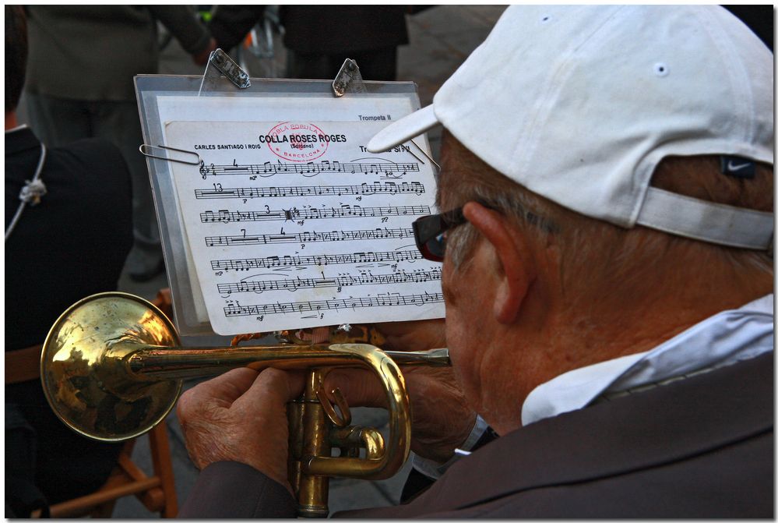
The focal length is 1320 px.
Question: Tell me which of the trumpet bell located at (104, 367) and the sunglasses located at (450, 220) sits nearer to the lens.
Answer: the sunglasses

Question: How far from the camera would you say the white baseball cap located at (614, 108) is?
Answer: 786 millimetres

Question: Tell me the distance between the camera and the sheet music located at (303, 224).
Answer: 993 millimetres

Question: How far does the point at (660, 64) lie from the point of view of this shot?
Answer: 788 millimetres

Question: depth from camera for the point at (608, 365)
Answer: 788 millimetres

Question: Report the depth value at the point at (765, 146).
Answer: 793 millimetres

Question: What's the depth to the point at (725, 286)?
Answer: 785 millimetres

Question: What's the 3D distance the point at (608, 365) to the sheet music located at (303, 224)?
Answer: 297 millimetres

